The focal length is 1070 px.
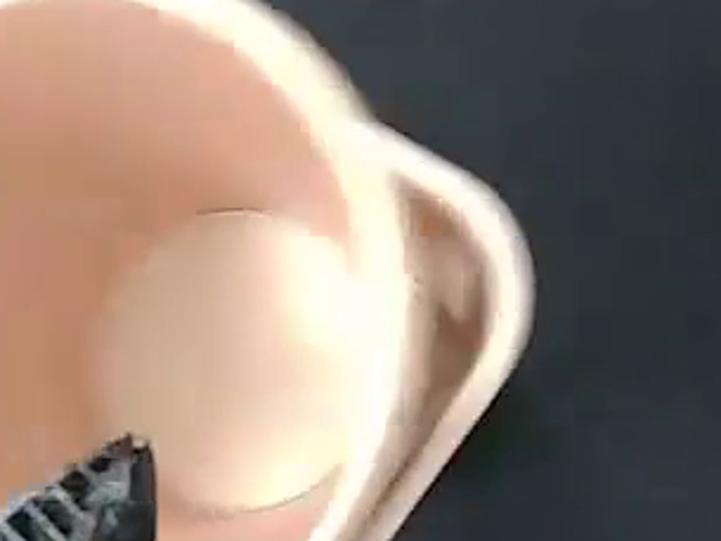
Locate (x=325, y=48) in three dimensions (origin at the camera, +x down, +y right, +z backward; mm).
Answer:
(-60, -10, -291)

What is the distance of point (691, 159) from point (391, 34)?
81mm

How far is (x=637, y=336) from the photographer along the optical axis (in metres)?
0.28

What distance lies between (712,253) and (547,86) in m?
0.06

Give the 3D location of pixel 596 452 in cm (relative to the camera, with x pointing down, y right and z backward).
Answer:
(4.5, 5.8, -27.5)

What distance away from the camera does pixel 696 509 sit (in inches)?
10.69

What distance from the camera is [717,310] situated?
27.4 cm

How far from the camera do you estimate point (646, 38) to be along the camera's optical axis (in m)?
0.28

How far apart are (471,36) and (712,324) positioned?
0.307ft

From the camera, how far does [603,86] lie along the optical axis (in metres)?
0.28

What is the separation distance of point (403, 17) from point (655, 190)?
0.256ft

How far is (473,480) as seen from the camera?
27.9 centimetres

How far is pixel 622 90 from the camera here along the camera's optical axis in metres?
0.28

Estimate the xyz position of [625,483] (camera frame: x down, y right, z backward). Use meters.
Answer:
(0.052, 0.064, -0.274)

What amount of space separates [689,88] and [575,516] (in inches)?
4.30

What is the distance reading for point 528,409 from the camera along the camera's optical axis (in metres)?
0.28

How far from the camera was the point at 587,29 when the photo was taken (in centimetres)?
28.3
